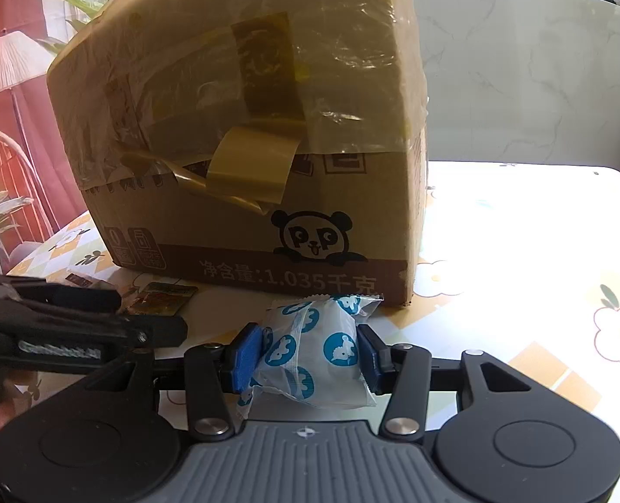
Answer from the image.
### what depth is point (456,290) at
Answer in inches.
7.6

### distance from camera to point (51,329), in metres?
0.103

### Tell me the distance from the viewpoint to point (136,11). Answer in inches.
5.0

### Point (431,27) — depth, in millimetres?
1038

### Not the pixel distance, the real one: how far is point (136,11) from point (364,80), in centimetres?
13.6

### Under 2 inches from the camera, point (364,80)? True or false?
false

